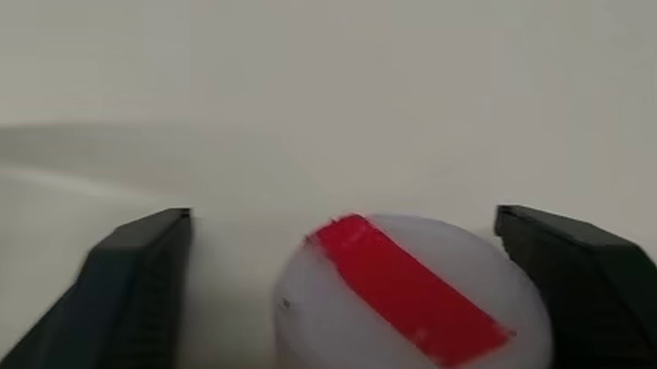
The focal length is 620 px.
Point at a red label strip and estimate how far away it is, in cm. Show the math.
Location: (424, 308)
Endpoints: (320, 228), (482, 354)
Size in the image = √((482 - 320)² + (354 - 228)²) = 205 px
Real size ≈ 2.7 cm
Distance = focal length × real size / size in the image = 620 × 2.7 / 205 = 8.2 cm
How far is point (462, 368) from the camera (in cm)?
7.1
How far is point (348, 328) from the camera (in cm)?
7.5
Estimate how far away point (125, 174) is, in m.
0.11
